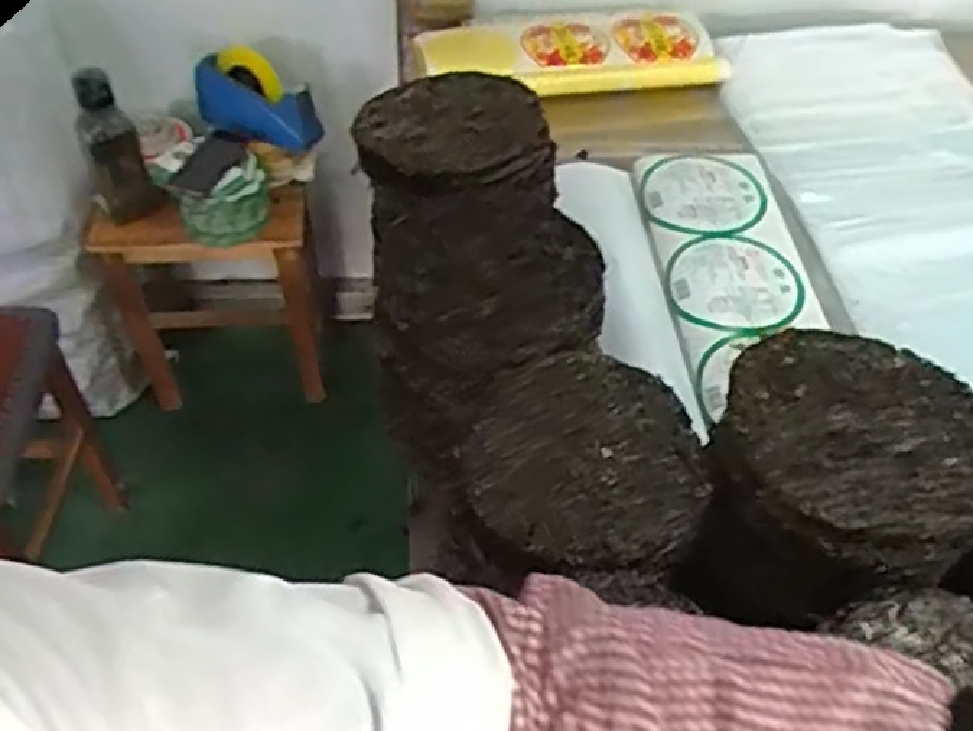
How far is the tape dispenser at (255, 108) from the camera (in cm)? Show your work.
Opposite edges: (194, 83), (323, 134)
Physical size ≈ 23.9 cm
Apparent size = sqrt((323 - 194)^2 + (134 - 83)^2) = 139 px
Focal length ≈ 940 px
Depth = focal length * physical size / apparent size = 940 * 23.9 / 139 = 161.6 cm
